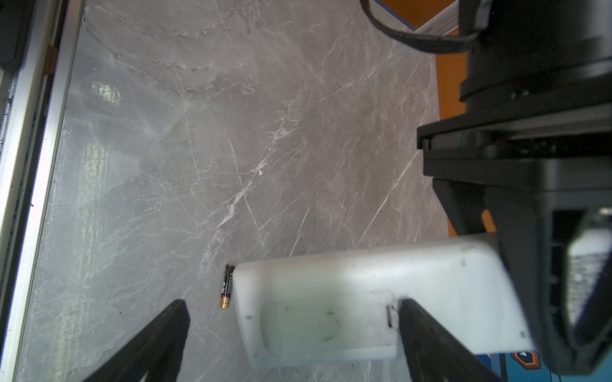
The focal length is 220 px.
the battery cover at (329, 321) vs pixel (116, 71) nearer: The battery cover at (329, 321)
farther target (pixel (342, 101), pixel (34, 248)): Pixel (342, 101)
sensor-to-pixel (532, 126) distance: 7.8 cm
camera-to-pixel (119, 196) distance: 21.3 cm
